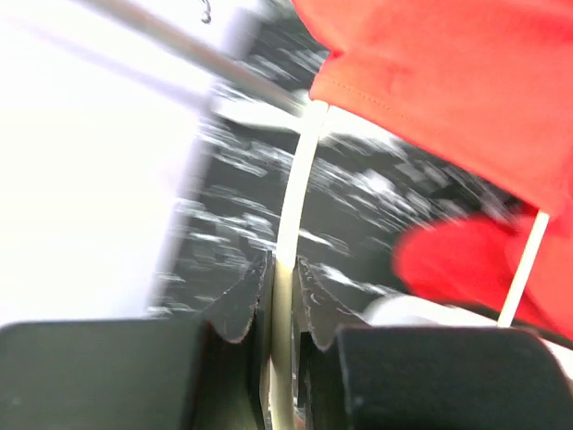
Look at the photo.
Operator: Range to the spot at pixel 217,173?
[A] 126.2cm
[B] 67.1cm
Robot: B
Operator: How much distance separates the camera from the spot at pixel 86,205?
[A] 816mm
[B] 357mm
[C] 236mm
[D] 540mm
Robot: D
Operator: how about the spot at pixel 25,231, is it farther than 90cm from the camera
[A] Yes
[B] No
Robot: B
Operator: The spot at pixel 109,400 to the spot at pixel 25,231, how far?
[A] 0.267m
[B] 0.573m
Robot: B
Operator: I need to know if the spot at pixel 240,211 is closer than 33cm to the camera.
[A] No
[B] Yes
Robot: A
